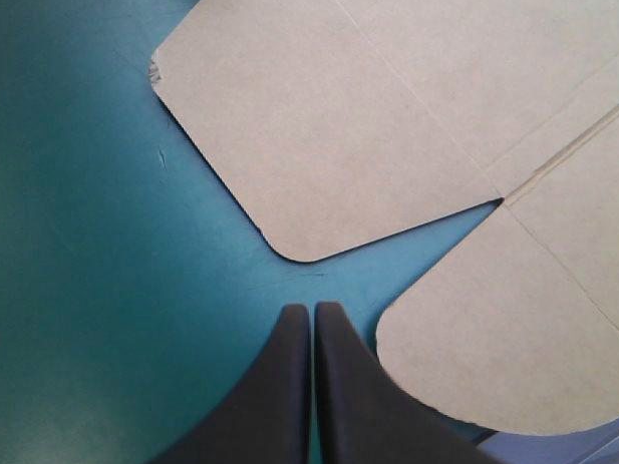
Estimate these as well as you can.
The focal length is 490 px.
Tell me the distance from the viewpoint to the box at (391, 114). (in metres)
About 0.229 m

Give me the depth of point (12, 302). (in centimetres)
About 20.1 cm

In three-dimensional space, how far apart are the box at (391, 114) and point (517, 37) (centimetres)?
About 7.7 cm

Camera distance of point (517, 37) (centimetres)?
About 24.2 cm

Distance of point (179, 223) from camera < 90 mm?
No

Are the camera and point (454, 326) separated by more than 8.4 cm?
Yes

